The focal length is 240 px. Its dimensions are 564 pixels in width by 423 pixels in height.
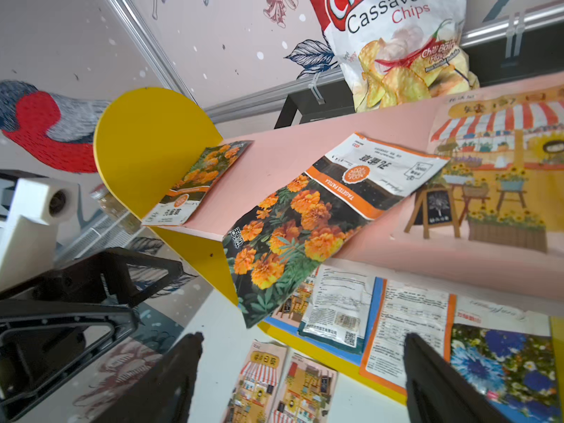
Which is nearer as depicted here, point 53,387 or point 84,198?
point 53,387

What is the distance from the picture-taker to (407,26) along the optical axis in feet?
0.85

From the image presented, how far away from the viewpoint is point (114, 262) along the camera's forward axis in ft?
0.85

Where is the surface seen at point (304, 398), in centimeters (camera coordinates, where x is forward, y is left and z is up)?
(47.4, -4.5, -34.7)

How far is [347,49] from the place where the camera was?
306mm

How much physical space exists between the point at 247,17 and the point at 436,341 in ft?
2.02

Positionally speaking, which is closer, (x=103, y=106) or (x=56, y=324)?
(x=56, y=324)

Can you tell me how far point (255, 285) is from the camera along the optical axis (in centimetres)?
17.1

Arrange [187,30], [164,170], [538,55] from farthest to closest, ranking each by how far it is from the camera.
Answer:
1. [187,30]
2. [164,170]
3. [538,55]

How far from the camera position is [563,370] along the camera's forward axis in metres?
0.23

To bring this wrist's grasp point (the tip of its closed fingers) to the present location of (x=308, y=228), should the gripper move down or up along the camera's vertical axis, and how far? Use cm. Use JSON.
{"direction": "up", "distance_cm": 3.7}

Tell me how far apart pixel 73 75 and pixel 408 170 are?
741mm

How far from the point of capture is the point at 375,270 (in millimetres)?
143

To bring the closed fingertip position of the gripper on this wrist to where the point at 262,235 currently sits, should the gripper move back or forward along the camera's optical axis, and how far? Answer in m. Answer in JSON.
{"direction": "forward", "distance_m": 0.110}

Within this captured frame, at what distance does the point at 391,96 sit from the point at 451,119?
10.9 cm

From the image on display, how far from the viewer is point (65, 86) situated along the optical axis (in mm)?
567

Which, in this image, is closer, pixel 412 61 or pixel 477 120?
pixel 477 120

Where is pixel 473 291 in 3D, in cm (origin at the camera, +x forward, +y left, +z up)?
(11.0, -9.4, -3.7)

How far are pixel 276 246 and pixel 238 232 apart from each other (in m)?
0.05

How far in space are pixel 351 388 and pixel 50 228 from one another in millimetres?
505

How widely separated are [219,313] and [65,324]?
2.007 feet

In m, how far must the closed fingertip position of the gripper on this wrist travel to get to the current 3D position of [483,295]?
0.09

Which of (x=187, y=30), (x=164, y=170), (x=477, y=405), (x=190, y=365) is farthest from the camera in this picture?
(x=187, y=30)

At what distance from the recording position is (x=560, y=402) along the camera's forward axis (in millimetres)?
227

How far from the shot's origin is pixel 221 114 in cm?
65.7

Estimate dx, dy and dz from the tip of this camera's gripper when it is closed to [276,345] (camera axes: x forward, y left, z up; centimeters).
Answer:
(48.0, 1.9, -24.9)

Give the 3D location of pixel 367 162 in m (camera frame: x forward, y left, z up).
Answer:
(0.208, -0.077, 0.041)
